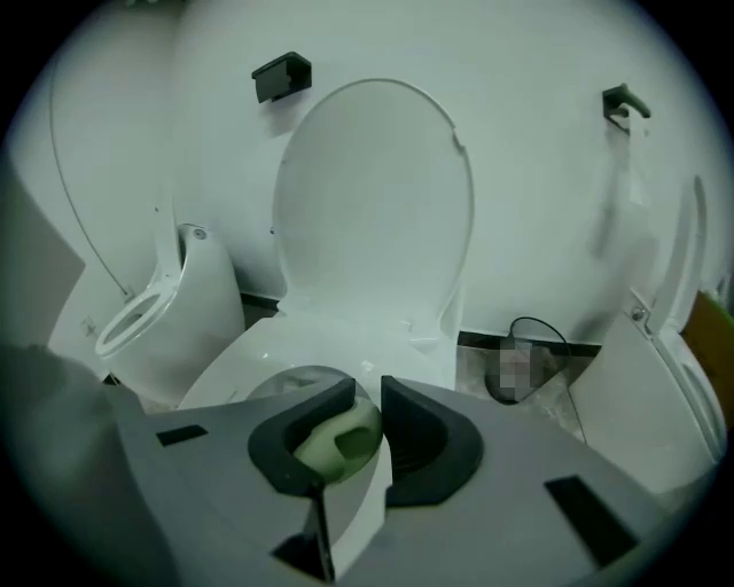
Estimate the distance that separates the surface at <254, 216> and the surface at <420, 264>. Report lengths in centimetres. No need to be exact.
79
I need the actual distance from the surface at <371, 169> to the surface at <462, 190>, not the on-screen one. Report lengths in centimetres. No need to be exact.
14
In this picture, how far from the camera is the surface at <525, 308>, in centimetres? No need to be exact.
53
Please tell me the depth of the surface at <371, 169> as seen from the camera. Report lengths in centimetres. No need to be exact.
23
